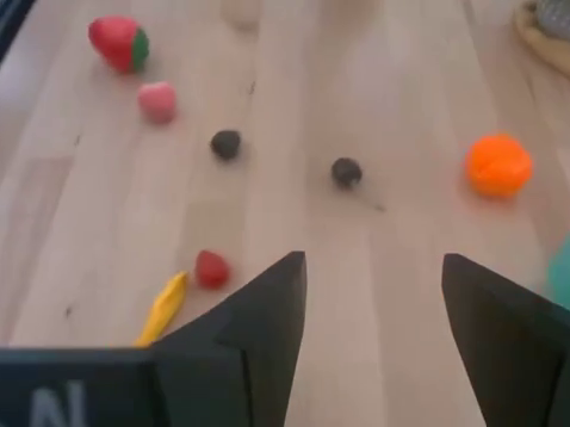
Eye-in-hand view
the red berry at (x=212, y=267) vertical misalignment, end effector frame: 7.3 centimeters down
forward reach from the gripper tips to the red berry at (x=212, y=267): 13.4 centimeters
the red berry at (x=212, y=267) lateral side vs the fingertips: left
